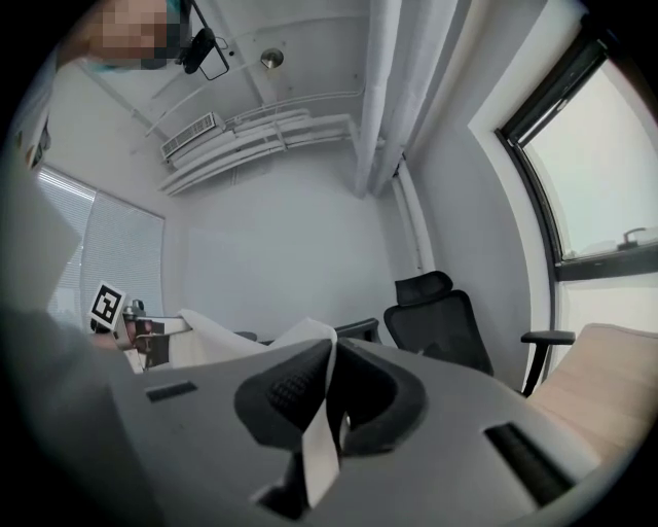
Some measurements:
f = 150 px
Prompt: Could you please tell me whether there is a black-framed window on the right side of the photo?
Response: Yes, there is a black-framed window on the right side.

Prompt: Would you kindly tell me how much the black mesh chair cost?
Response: Sorry, the photo can't show that.

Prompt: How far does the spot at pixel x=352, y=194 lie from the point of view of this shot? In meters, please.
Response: 1.73 m

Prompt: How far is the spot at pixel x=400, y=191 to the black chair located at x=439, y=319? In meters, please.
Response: 1.13 m

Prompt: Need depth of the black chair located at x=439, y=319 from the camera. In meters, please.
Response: 0.70 m

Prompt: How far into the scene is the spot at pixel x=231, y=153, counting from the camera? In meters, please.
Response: 1.54 m

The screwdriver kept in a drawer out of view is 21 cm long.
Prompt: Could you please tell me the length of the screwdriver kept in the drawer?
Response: The screwdriver in the drawer is 21 cm long.

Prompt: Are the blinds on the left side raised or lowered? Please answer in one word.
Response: Lowered

